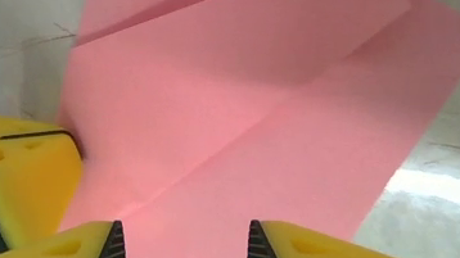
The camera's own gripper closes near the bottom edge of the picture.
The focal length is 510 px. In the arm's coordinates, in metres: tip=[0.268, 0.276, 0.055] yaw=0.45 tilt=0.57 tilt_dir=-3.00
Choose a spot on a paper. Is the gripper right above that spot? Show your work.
Paper: at (256, 76)
Spot straight below the gripper: (276, 147)
Gap right in the picture ≈ -0.006 m
Gap up in the picture ≈ 0.018 m
Picture right, in the arm's axes = (cos(yaw), sin(yaw)) = (cos(0.45), sin(0.45)) = (0.900, 0.435)
Picture up, in the arm's axes = (-sin(yaw), cos(yaw)) = (-0.435, 0.900)
Move = gap right * picture right + gap up * picture up = -0.006 * (0.900, 0.435) + 0.018 * (-0.435, 0.900) = (-0.013, 0.014) m
Goal = tip + move = (0.268, 0.276) + (-0.013, 0.014) = (0.255, 0.290) m
Distance to move = sqrt((-0.013)^2 + 0.014^2) = 0.019 m
Lined up (within 0.02 m)? 0.019 < 0.02, so yes
